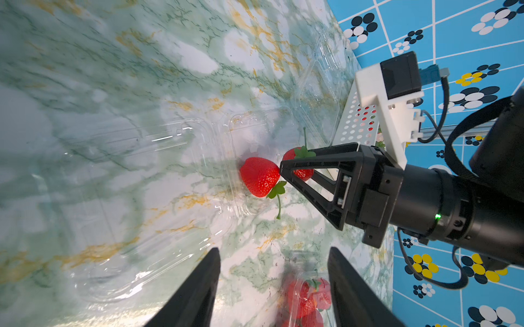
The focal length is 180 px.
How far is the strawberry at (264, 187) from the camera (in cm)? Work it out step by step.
Physical size ~ 3.4 cm
Edges: (256, 196), (279, 173)
Size in the image = sqrt((279 - 256)**2 + (196 - 173)**2) = 33 px
Distance = focal length * physical size / size in the image = 180 * 3.4 / 33 = 18.5 cm
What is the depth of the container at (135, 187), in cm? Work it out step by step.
Physical size ~ 11.1 cm
Edges: (122, 130), (150, 280)
Size in the image = sqrt((150 - 122)**2 + (280 - 130)**2) = 153 px
Distance = focal length * physical size / size in the image = 180 * 11.1 / 153 = 13.1 cm
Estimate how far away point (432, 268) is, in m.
0.657
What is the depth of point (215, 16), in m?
0.196
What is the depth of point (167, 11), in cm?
16.2
